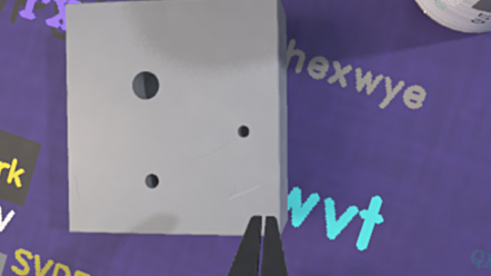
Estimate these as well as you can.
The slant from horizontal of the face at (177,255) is 0 degrees.
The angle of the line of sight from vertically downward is 11 degrees.
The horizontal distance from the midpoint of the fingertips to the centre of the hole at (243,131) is 1 in.
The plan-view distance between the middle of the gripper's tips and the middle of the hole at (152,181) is 2 in.
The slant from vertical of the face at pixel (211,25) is 90 degrees.
